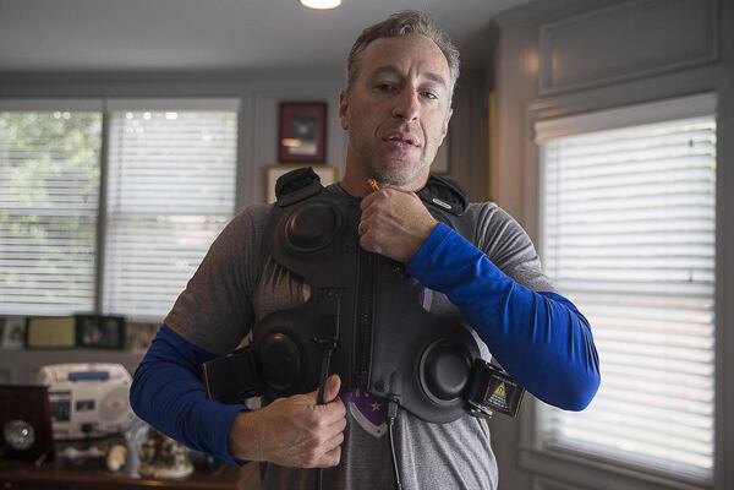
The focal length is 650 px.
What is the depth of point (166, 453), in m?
2.352
